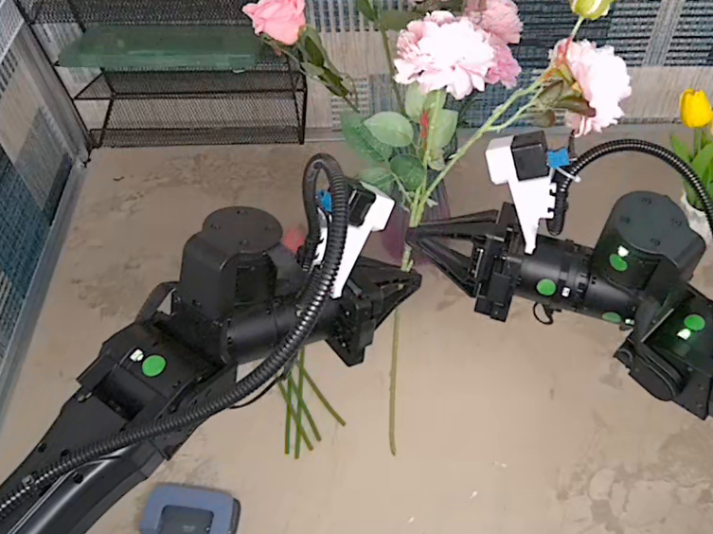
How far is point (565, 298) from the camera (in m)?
0.590
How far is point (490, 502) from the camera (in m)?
0.849
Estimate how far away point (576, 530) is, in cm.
83.2
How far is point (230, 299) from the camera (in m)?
0.507
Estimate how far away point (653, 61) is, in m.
1.178
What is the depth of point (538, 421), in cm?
91.6
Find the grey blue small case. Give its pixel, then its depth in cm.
(195, 516), 82.2 cm
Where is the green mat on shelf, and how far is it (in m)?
(114, 45), 0.995 m
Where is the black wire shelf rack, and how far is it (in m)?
(155, 31), 1.089 m
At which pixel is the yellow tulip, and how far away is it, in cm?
(696, 111), 83.3 cm
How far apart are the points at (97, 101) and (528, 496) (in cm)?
91.3
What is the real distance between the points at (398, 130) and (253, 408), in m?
0.512
